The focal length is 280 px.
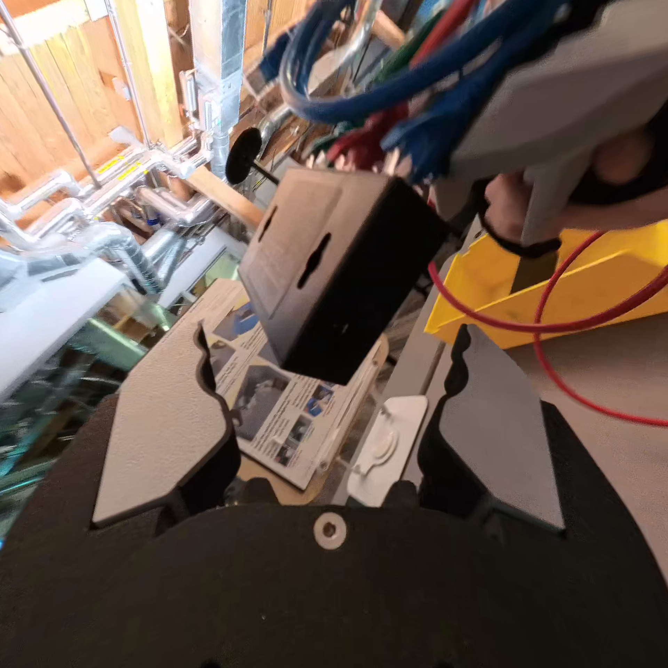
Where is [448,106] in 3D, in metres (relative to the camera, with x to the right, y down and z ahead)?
(0.028, -0.055, 0.068)

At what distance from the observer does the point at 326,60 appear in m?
4.521

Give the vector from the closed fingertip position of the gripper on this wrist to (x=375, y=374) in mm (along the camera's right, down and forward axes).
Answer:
(75, 80, 358)

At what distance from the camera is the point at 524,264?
0.434 metres

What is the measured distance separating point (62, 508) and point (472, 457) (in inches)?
3.42

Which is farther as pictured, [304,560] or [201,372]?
[201,372]

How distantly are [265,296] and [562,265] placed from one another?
30.6 centimetres

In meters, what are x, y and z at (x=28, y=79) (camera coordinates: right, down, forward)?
(-2.173, -1.809, 1.995)

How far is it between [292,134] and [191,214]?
9.621 feet

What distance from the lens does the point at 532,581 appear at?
0.044 metres

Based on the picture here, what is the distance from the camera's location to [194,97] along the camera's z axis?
8.274ft

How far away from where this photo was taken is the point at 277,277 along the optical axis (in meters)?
0.090

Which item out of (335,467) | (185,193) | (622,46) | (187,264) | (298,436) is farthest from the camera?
(187,264)

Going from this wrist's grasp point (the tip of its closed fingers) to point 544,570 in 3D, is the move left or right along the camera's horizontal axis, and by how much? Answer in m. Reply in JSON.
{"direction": "right", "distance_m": 0.037}

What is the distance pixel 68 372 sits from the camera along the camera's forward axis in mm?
3516

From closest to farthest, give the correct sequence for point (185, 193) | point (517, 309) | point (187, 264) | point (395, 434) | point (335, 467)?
point (517, 309)
point (395, 434)
point (335, 467)
point (185, 193)
point (187, 264)

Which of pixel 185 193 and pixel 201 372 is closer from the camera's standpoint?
pixel 201 372

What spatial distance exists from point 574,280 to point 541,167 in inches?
12.42

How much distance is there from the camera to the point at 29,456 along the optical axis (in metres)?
4.064

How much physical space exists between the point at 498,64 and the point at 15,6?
115.25 inches

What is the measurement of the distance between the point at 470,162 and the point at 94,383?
597.9 cm

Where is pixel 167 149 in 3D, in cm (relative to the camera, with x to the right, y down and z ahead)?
(-162.4, -180.8, 274.0)

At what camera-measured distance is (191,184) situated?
9.819 feet

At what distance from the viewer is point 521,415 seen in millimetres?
77

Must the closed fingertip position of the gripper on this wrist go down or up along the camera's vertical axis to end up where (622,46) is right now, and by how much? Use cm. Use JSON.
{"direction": "up", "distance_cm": 5.7}

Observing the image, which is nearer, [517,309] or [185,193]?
[517,309]

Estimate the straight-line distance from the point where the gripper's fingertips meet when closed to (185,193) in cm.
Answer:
415.2
